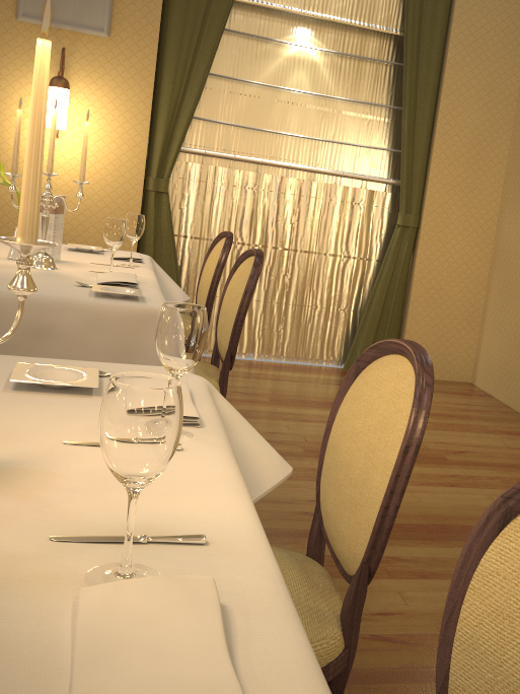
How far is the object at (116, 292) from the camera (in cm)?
303.5
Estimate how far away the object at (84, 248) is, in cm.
428.2
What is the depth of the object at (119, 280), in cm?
333.6
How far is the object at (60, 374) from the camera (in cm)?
177.5
